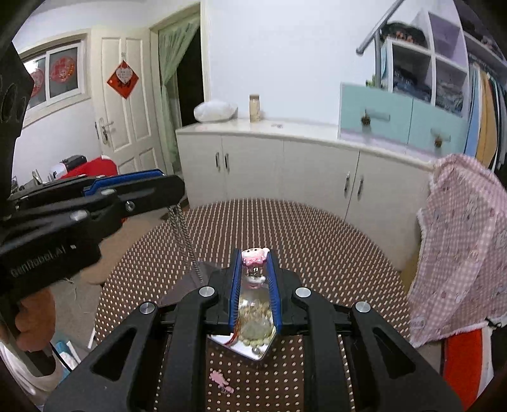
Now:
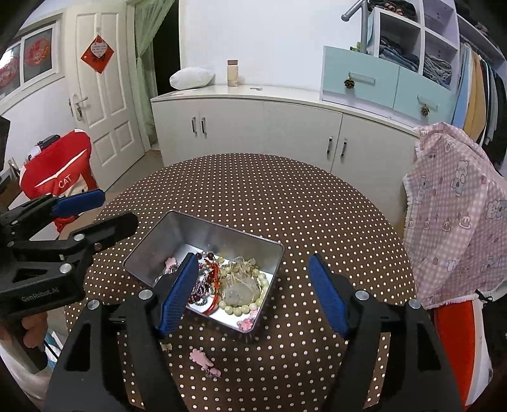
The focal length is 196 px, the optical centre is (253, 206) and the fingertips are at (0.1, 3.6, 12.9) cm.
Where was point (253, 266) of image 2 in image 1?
[267, 308]
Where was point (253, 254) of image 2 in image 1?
[267, 298]
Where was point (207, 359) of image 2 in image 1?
[224, 379]
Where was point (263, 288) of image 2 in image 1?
[274, 326]
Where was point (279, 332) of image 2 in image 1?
[284, 361]
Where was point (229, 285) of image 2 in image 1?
[247, 322]
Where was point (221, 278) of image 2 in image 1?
[240, 317]
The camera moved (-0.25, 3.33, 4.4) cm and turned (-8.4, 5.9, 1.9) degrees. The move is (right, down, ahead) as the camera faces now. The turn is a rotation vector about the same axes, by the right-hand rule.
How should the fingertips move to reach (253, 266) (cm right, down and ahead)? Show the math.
Match in image 1: (267, 308)
Lens distortion: too large to triangulate
Depth: about 22.3 cm
Right of the camera: about 0.0 cm
Down from the camera: about 7.0 cm
Offset = (right, down, depth) - fingertips = (0.0, 7.0, 22.3) - (0.1, 3.6, 12.9) = (-0.1, 3.4, 9.4) cm
Between the fingers? no
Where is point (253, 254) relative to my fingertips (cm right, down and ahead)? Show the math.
Match in image 1: (267, 298)
Lens distortion: too large to triangulate
Depth: about 21.3 cm
Right of the camera: about 0.0 cm
Down from the camera: about 5.4 cm
Offset = (right, down, depth) - fingertips = (0.0, 5.4, 21.3) - (0.1, 3.6, 12.9) = (-0.1, 1.8, 8.4) cm
Between the fingers? no
